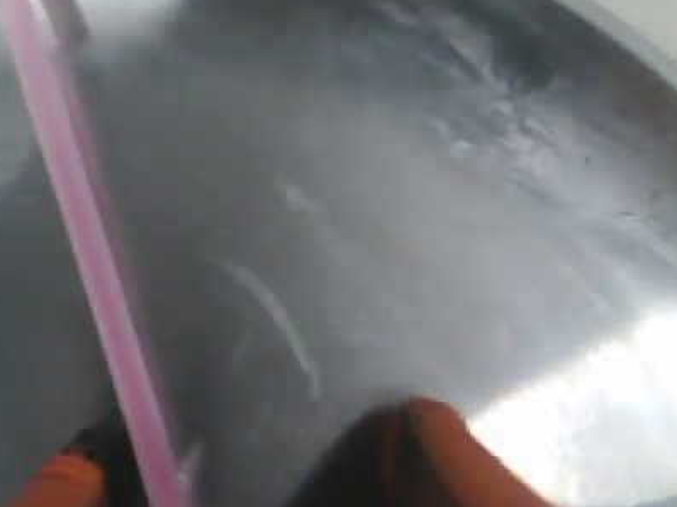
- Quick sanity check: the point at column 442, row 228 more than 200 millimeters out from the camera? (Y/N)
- N
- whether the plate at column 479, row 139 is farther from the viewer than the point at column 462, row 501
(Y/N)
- Y
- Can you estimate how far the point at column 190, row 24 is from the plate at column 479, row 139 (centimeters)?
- 4.8 centimeters
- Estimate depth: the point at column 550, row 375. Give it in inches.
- 5.1 inches
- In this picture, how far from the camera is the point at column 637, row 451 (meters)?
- 0.128 meters
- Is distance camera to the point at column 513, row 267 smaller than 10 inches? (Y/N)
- Y
